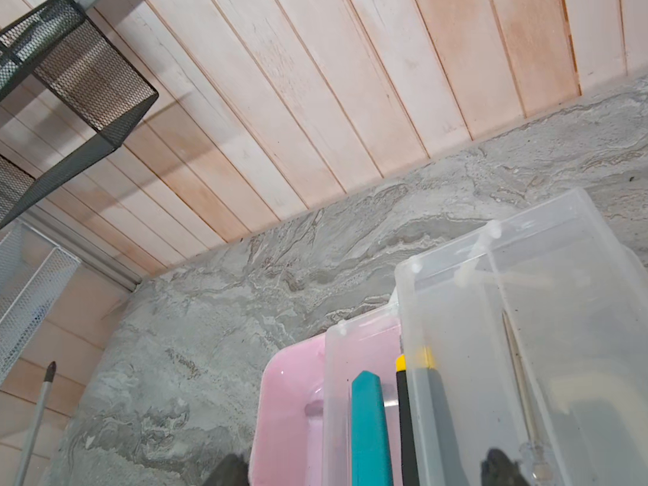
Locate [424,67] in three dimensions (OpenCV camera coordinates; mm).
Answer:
(128, -206, 490)

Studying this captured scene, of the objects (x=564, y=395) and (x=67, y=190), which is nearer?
(x=564, y=395)

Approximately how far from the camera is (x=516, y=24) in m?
0.44

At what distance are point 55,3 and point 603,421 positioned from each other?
0.60m

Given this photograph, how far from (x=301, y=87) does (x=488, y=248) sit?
1.259 feet

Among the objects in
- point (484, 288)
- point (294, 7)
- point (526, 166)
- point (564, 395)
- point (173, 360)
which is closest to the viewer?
point (564, 395)

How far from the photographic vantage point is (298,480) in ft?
1.19

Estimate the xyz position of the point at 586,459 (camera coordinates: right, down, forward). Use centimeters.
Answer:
(11.2, 8.7, 15.8)

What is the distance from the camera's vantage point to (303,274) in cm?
56.1

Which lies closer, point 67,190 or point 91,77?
point 91,77

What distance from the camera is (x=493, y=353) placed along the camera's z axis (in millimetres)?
214

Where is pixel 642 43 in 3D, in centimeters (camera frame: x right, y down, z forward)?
(35.9, -20.9, 41.8)

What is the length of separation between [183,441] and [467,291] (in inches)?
16.77

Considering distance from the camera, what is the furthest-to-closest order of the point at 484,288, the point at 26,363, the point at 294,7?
the point at 26,363 → the point at 294,7 → the point at 484,288

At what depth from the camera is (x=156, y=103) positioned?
608 millimetres

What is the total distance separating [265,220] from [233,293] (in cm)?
15.2

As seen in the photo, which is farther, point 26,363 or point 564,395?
point 26,363

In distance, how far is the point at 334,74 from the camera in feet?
1.71

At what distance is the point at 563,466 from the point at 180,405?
0.50 meters

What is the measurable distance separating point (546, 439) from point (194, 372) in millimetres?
505

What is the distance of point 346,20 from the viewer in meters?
0.47

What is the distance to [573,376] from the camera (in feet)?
0.58

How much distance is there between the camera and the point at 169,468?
0.50 m
